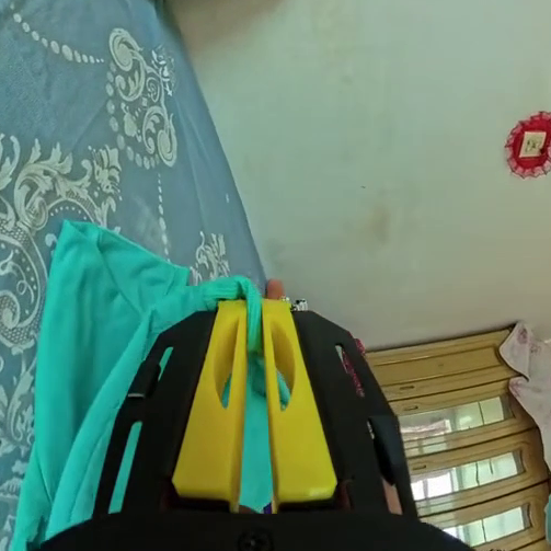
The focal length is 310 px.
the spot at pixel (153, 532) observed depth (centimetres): 4
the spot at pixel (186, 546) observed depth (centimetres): 4
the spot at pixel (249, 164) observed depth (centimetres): 122
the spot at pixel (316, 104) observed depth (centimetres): 104
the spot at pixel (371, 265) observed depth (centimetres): 177
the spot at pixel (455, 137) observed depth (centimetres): 113
